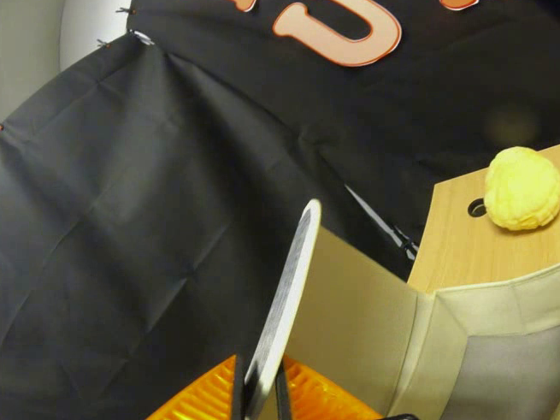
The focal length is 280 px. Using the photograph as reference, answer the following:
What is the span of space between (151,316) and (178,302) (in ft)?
0.317

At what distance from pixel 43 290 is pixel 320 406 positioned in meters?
0.909

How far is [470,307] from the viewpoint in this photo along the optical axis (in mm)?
255

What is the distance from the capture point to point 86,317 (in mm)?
617

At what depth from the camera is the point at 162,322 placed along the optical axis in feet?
2.300

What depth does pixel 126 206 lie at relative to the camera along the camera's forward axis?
30.72 inches

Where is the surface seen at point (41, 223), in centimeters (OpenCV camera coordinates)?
(-75.4, 2.4, 65.7)

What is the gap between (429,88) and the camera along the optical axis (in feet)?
1.974

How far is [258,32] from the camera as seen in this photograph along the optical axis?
730 millimetres

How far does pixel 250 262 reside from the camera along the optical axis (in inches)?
32.44

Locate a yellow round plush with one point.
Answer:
(523, 188)

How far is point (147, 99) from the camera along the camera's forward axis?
0.903 metres

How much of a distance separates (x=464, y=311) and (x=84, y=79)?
1.446 m

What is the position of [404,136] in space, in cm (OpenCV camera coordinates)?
(38.5, -26.6, 78.1)

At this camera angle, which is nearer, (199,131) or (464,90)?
(464,90)

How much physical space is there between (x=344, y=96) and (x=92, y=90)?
0.969 meters

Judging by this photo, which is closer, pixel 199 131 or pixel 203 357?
pixel 203 357

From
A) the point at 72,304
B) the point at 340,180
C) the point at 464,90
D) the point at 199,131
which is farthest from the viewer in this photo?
the point at 340,180

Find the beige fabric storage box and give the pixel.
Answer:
[505,348]
